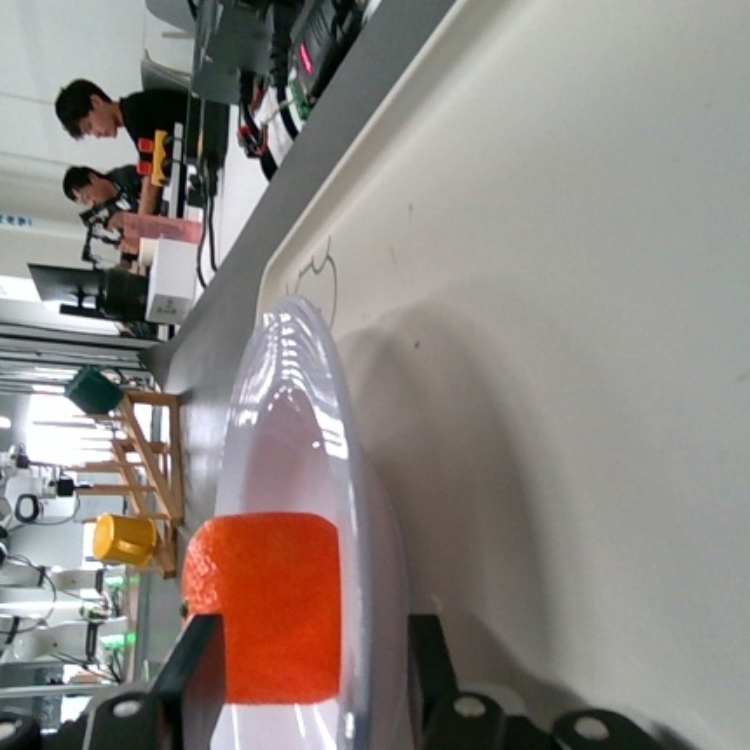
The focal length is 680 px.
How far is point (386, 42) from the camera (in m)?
0.273
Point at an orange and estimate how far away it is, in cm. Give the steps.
Pixel: (260, 567)
Edges: (260, 513), (260, 703)
Apparent size = 703 - 513 = 190 px
Actual size ≈ 5.8 cm
Depth = focal length * actual size / apparent size = 680 * 5.8 / 190 = 20.8 cm
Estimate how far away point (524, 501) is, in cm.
15.0
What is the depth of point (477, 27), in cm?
18.3
